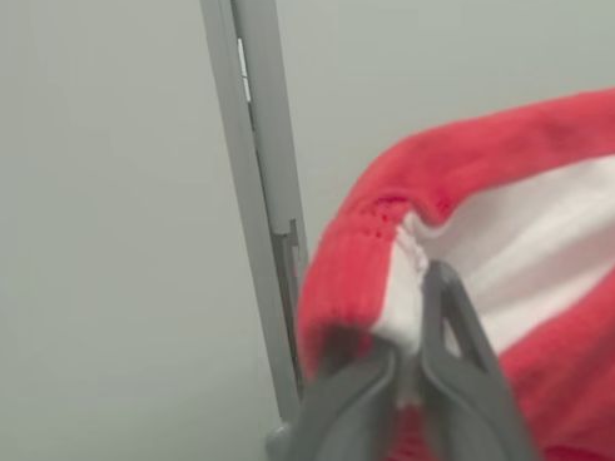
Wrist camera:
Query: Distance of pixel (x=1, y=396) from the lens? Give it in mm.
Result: 598
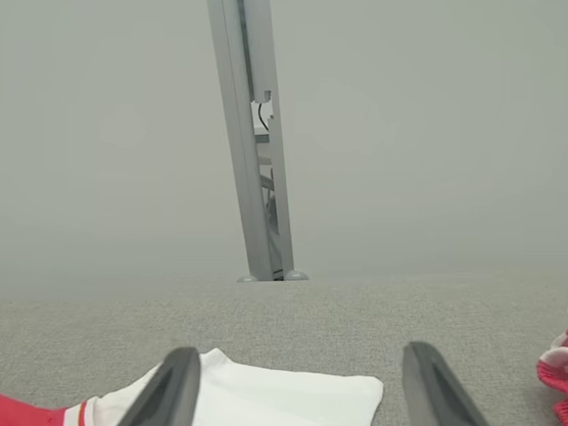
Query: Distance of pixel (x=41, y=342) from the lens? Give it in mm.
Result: 379
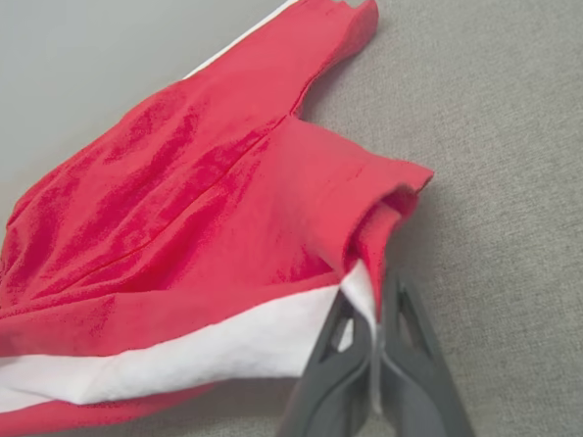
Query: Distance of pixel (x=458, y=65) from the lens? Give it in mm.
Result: 245
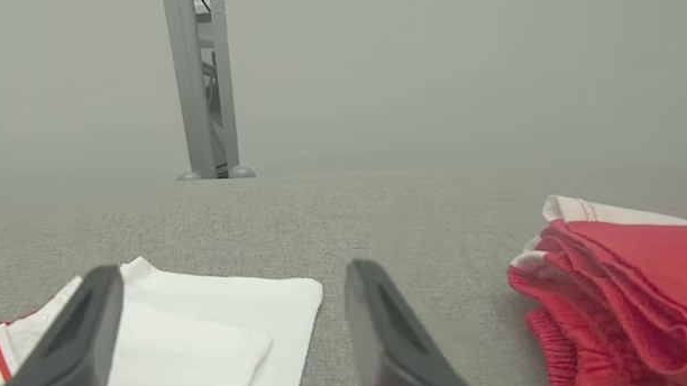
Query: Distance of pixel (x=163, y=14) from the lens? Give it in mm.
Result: 653
